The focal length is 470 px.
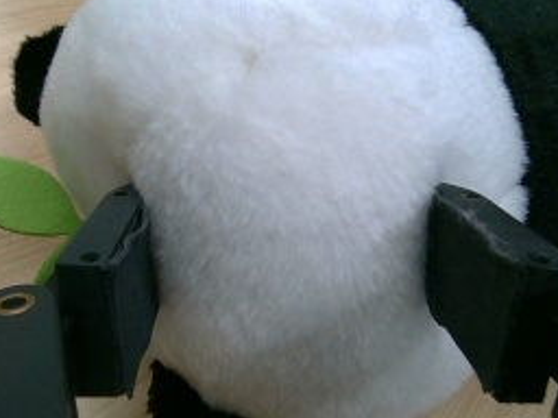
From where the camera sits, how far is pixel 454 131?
0.10 meters

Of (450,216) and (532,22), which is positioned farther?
(532,22)

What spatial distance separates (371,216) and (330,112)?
0.02 m

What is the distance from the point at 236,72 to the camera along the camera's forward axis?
8.0 centimetres

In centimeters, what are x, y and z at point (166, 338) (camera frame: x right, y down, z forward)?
(-2.2, 2.5, 9.1)

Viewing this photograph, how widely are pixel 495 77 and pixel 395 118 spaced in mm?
44

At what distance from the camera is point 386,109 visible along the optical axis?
8.5cm

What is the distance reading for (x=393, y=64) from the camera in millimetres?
89

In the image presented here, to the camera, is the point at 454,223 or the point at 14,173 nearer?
the point at 454,223

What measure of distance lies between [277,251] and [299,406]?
3.2 centimetres

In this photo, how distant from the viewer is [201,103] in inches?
3.11

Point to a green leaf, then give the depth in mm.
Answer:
(14, 188), 165 mm

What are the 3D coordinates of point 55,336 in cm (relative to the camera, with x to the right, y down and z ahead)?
(-2.9, 1.7, 6.0)

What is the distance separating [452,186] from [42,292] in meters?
0.07

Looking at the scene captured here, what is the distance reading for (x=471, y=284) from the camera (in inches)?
2.99

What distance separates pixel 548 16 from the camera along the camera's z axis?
12.1cm

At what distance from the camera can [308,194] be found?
0.251 ft

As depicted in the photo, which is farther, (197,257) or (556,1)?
(556,1)
